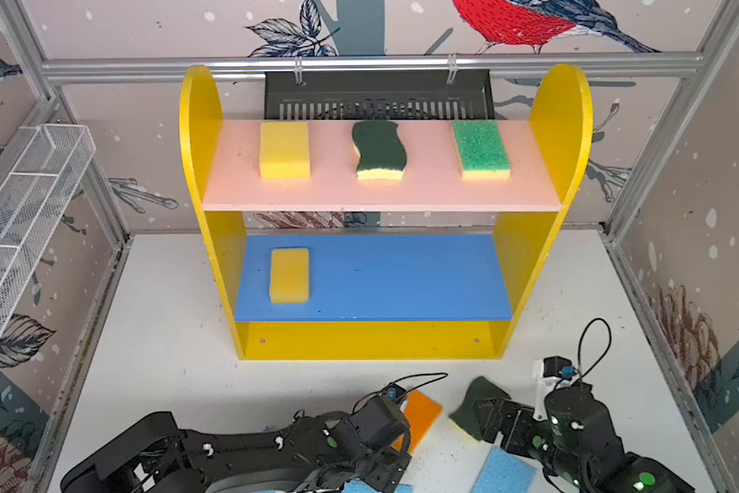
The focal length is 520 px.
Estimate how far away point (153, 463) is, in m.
0.503
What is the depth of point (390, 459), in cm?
76.7
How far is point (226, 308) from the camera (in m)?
0.881
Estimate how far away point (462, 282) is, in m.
0.955
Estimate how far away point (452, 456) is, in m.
0.887
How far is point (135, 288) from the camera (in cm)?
114.0
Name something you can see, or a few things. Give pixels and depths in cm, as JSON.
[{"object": "yellow orange-tinted sponge", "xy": [288, 267], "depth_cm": 94.6}]
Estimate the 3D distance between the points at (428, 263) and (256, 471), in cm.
56.3
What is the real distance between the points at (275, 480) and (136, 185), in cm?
85.5
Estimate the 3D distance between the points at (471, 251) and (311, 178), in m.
0.407
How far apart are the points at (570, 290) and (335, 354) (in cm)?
53.5
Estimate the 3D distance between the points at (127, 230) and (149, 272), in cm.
17.5
